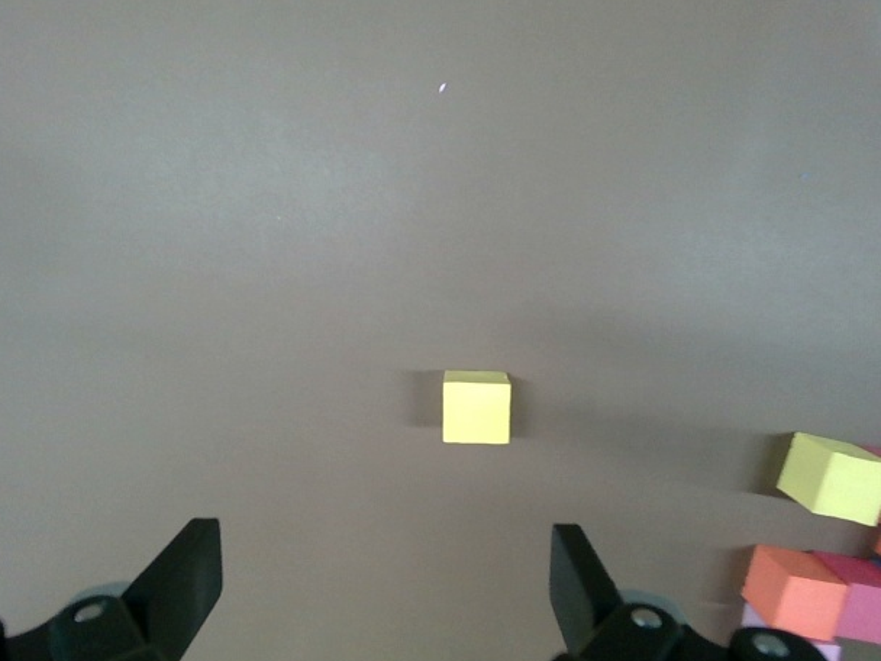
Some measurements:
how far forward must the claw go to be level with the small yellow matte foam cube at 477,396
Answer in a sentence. Looking down the gripper's axis, the fingertips are behind the small yellow matte foam cube at 477,396 by 0.367 m.
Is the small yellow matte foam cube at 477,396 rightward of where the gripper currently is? Yep.
